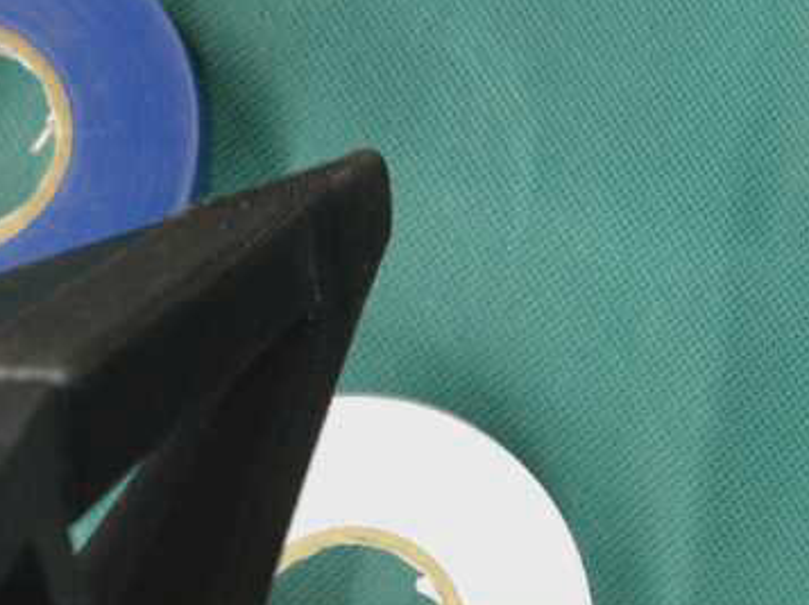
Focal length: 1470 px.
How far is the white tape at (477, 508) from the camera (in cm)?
23.3
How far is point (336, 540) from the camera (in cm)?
22.7
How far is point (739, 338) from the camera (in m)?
0.257
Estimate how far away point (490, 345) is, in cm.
25.1
